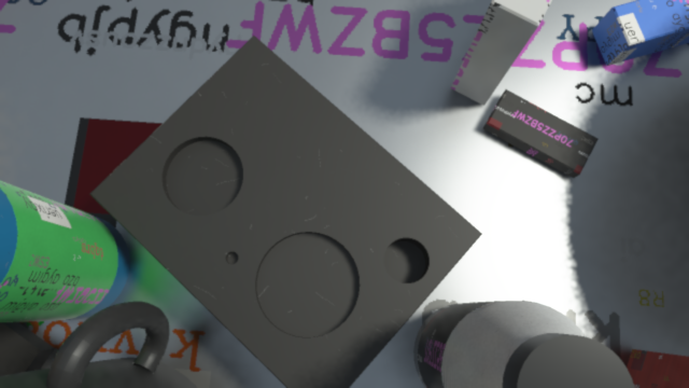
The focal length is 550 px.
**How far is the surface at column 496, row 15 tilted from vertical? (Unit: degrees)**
0

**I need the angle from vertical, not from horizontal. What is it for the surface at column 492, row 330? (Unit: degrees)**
24

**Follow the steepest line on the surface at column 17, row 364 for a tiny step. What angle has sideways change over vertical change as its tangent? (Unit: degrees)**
90

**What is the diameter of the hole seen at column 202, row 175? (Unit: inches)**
1.5

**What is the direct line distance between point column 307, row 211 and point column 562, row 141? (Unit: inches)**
5.4

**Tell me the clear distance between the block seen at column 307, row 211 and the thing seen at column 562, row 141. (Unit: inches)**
2.1

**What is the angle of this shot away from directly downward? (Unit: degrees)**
12

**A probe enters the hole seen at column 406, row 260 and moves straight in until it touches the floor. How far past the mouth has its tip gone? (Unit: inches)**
0.5

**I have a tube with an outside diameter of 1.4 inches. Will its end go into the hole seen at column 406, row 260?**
No

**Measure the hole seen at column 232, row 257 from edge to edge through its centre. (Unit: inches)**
0.2

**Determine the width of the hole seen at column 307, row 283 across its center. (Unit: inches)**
1.8

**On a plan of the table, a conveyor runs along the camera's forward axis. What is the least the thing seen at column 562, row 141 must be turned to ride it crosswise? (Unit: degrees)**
31

